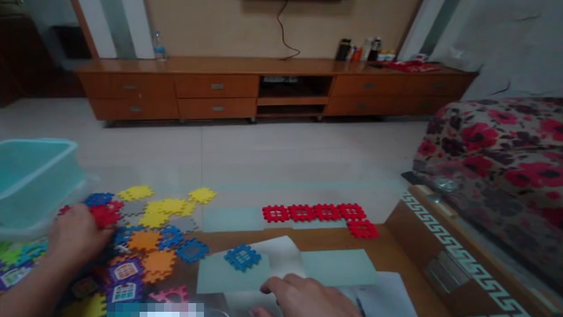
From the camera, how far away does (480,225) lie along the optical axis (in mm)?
1112

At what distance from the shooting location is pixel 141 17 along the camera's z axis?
157.5cm

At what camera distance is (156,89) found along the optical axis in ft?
5.32

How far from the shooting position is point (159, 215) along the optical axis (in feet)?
1.73

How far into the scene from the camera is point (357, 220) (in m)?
0.57

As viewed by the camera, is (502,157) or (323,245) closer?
(323,245)

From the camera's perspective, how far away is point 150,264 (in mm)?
423

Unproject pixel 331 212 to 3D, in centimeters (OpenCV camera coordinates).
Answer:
(10.7, 15.4, 59.0)

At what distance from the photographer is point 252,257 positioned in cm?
46.4

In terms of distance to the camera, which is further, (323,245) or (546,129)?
(546,129)

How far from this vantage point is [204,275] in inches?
16.82

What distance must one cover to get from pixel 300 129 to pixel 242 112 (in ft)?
1.47

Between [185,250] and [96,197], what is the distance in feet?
0.91

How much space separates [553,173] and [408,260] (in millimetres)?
549

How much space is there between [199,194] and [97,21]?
1.78 metres

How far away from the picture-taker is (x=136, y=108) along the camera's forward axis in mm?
1672

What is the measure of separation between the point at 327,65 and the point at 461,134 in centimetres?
139.4

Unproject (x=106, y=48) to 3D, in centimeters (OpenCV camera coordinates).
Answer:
(-113.8, -94.9, 166.7)

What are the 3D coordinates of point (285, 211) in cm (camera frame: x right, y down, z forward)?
(0.8, 15.0, 57.8)

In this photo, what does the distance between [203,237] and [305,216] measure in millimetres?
216
